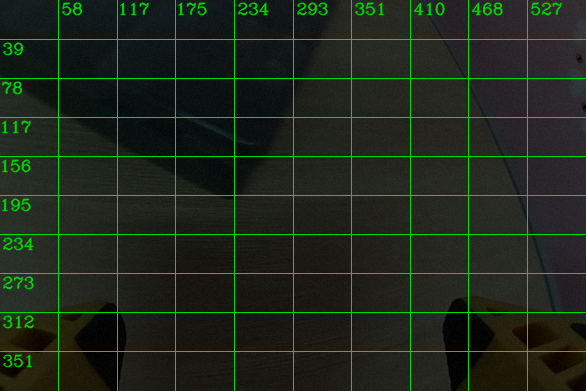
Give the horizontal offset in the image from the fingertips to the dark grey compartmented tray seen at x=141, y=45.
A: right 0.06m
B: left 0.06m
B
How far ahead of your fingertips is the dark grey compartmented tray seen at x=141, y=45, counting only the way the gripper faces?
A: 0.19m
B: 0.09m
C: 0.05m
B
